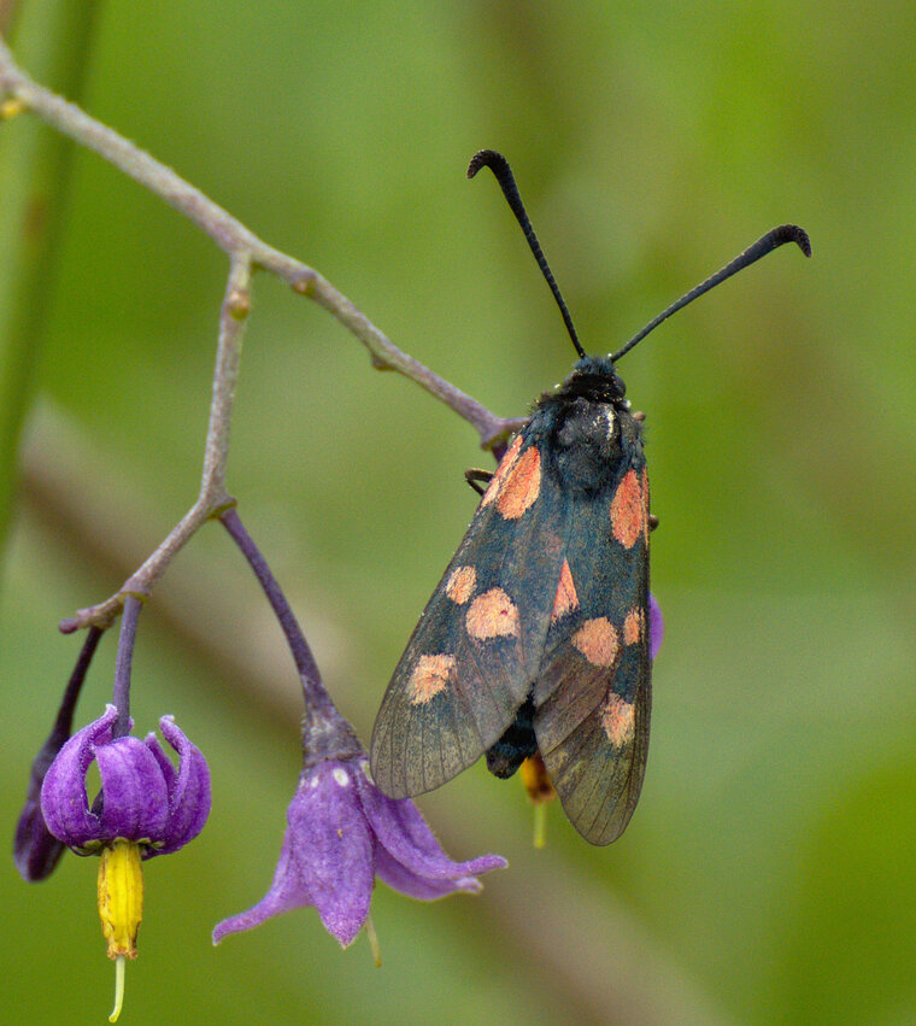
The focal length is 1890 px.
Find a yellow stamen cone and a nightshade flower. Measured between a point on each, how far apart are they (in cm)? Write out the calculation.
Yellow stamen cone: pixel (121, 906), depth ≈ 7.3 cm
Nightshade flower: pixel (125, 814), depth ≈ 7.2 cm
Difference across the image ≈ 0.4 cm
Depth difference = 7.3 - 7.2 = 0.1 cm
Straight-line distance = √(difference across the image² + depth difference²) = √(0.4² + 0.1²) = 0.4 cm
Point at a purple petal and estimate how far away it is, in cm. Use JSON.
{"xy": [333, 848], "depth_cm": 7.6}
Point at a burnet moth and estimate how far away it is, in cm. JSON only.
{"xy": [545, 598], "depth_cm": 7.9}
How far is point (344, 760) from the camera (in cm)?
7.8
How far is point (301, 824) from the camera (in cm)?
7.6
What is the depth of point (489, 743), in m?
0.08
